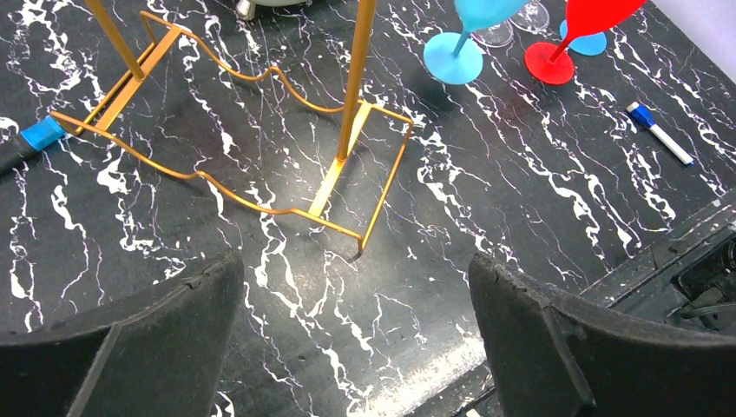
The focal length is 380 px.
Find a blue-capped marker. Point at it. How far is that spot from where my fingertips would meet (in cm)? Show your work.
Where the fingertips would meet: pixel (355, 257), depth ≈ 14.9 cm
Blue-capped marker: pixel (640, 113), depth ≈ 51.2 cm
Forward = object depth − fingertip depth = 51.2 − 14.9 = 36.3 cm
Right of the fingertips ≈ 38.8 cm
Down from the fingertips ≈ -15.4 cm
Straight-line distance = √(forward² + right² + down²) = √(36.3² + 38.8² + (-15.4)²) = 55.3 cm
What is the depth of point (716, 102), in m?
0.553
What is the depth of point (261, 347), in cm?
36.0
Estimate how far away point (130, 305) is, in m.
0.088
